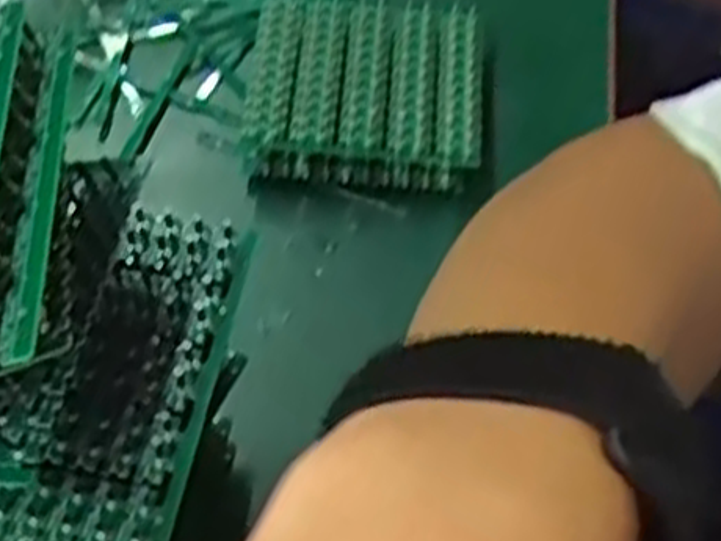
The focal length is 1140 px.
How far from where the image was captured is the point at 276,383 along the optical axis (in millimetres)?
383

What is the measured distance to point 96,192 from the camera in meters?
0.26

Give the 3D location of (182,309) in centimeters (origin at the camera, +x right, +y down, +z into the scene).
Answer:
(-4.2, 0.9, 27.0)

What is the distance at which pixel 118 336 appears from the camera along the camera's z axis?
26.6 centimetres

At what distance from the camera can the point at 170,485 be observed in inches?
9.74

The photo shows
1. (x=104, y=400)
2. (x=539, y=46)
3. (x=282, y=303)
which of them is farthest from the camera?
(x=539, y=46)

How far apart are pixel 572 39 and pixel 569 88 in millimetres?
24

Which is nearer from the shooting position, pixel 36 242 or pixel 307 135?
pixel 36 242

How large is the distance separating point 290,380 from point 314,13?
156 millimetres

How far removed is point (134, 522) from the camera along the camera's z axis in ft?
0.79

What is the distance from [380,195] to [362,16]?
0.08 metres

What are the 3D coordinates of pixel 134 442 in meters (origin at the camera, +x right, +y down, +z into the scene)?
(-0.050, 0.038, 0.253)

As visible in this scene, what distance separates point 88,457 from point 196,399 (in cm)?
2.7

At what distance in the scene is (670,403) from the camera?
0.21m

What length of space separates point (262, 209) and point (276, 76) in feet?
0.17

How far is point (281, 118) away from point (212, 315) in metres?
0.16

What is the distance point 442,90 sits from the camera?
438mm

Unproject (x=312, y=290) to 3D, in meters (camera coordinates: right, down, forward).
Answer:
(-0.017, 0.007, 0.406)

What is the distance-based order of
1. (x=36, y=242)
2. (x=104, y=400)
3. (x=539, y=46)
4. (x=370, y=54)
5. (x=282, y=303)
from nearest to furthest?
(x=36, y=242)
(x=104, y=400)
(x=282, y=303)
(x=370, y=54)
(x=539, y=46)

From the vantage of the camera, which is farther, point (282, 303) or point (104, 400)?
point (282, 303)

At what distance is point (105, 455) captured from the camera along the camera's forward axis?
0.818 feet

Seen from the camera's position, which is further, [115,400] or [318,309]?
[318,309]

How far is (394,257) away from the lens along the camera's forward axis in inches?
16.46
